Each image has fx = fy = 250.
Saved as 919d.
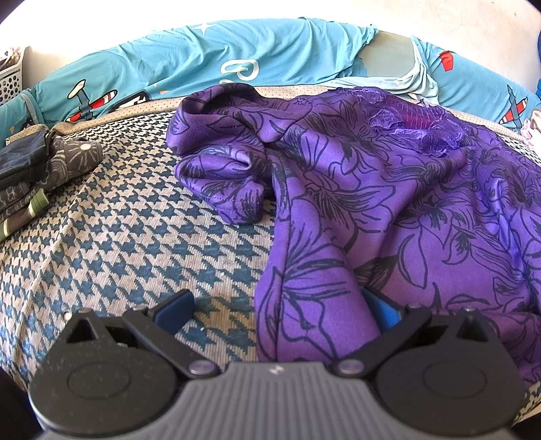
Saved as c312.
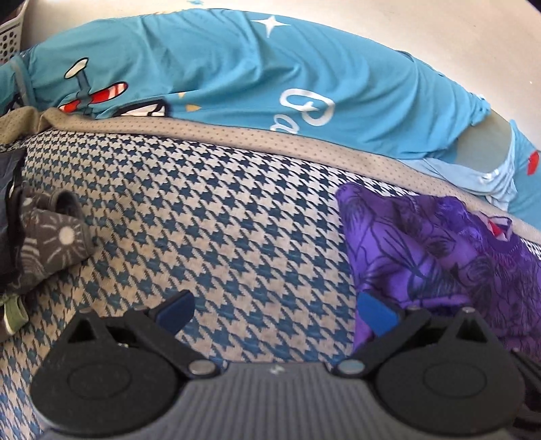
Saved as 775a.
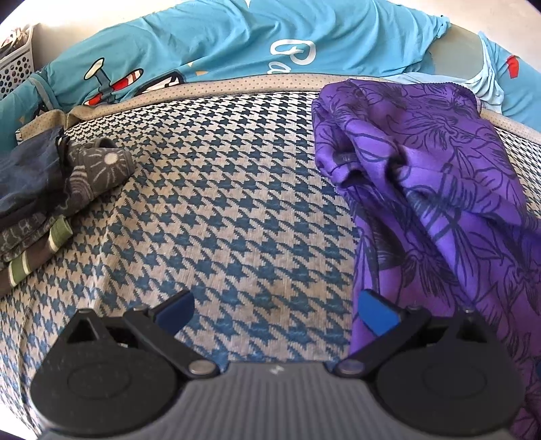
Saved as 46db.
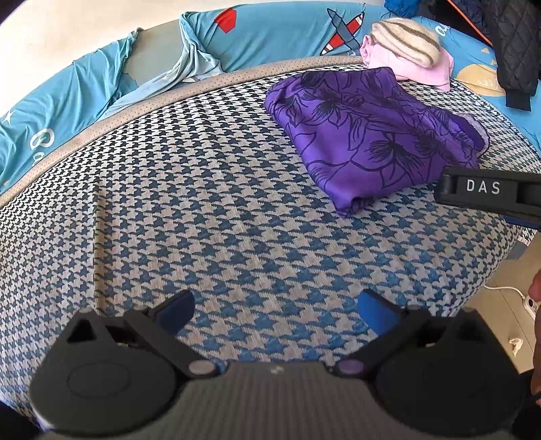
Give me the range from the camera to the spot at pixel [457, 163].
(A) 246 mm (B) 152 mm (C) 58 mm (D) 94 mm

(A) 246 mm

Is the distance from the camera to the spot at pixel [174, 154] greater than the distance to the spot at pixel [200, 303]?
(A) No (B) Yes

(B) Yes

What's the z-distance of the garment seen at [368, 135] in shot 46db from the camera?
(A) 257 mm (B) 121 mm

(A) 257 mm

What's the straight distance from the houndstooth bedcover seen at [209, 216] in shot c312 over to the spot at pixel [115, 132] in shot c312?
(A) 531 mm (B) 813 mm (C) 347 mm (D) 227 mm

(D) 227 mm

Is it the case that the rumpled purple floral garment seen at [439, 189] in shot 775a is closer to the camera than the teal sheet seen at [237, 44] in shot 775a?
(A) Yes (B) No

(A) Yes

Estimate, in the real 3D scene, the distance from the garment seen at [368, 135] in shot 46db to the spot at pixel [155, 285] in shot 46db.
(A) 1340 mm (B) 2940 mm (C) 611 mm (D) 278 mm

(D) 278 mm

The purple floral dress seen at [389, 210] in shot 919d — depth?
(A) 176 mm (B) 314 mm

(A) 176 mm

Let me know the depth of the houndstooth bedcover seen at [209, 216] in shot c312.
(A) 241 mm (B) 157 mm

(A) 241 mm

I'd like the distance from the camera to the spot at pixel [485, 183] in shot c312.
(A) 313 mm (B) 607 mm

(A) 313 mm

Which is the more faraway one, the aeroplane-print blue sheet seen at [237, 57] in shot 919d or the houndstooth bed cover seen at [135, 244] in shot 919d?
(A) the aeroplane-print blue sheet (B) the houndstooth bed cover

(A) the aeroplane-print blue sheet

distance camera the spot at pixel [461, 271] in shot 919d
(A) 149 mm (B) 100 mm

(A) 149 mm

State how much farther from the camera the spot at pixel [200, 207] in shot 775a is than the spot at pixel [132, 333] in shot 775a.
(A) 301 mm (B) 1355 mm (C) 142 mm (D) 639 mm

(C) 142 mm

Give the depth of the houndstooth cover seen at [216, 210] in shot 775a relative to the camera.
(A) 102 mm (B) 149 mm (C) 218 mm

(C) 218 mm

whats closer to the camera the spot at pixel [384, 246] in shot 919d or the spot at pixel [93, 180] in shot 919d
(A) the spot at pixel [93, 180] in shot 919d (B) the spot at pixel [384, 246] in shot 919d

(B) the spot at pixel [384, 246] in shot 919d

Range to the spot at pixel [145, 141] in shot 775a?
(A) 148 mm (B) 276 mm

(B) 276 mm

